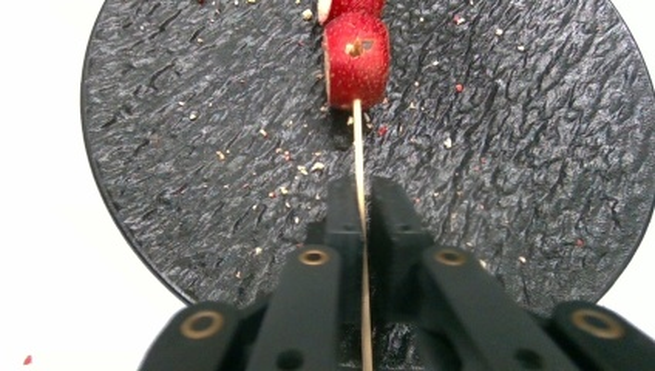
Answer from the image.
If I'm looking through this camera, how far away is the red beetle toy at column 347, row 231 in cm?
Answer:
This photo doesn't show any red beetle toy.
What's the camera's distance to pixel column 345, row 87 in cm?
Answer:
Approx. 10.2 cm
